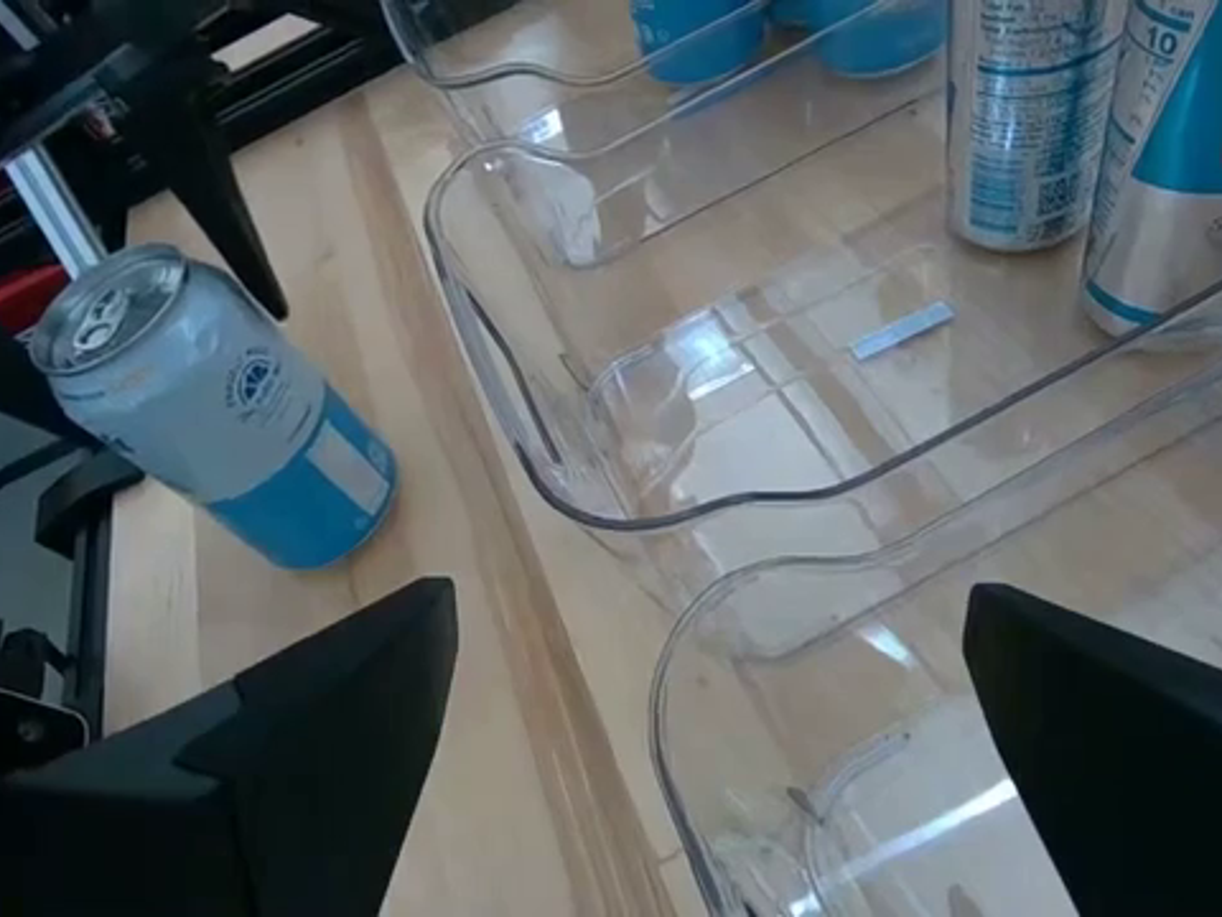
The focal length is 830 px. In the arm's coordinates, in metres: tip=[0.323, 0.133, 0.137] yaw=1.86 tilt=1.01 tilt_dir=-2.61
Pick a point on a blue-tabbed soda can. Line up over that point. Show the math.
Blue-tabbed soda can: pixel (171, 368)
Spot straight below the gripper: (872, 820)
Error right in the picture ≈ -0.178 m
Error up in the picture ≈ 0.122 m
Picture right, in the arm's axes = (cos(yaw), sin(yaw)) = (cos(1.86), sin(1.86)) = (-0.285, 0.958)
Picture up, in the arm's axes = (-sin(yaw), cos(yaw)) = (-0.958, -0.285)
Move = error right × picture right + error up × picture up = -0.178 × (-0.285, 0.958) + 0.122 × (-0.958, -0.285) = (-0.066, -0.205) m
New position = tip + move = (0.323, 0.133) + (-0.066, -0.205) = (0.257, -0.072) m
Distance to move = √((-0.066)² + (-0.205)²) = 0.215 m
Lined up before the move (within 0.02 m)? 0.215 ≥ 0.02, so no
